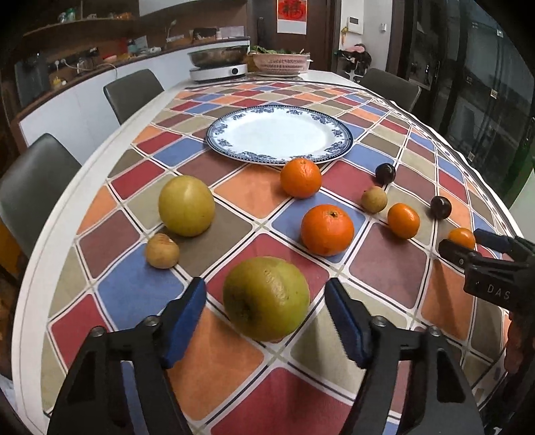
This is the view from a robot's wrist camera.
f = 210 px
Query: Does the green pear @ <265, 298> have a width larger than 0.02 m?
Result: Yes.
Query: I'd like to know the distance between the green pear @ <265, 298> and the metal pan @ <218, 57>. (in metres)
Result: Roughly 0.839 m.
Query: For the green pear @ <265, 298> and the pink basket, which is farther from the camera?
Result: The pink basket.
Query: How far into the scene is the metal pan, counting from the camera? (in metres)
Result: Roughly 0.561 m.
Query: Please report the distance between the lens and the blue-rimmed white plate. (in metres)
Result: Roughly 0.282 m.
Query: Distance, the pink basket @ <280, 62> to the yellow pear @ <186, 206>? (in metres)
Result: Roughly 0.753 m.
